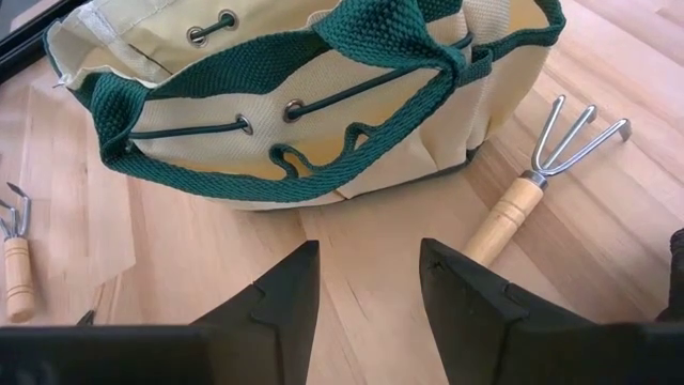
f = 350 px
What's the forward offset of the wooden-handled rake at (x=534, y=183) from the fingertips along the tool axis, in inches? -> In the gripper's forward direction, the gap from the tips to the wooden-handled rake at (x=534, y=183) measures 3.3 inches.
hmm, the wooden-handled rake at (x=534, y=183)... left of my hand or right? -> Horizontally, the wooden-handled rake at (x=534, y=183) is offset from the gripper to the right.
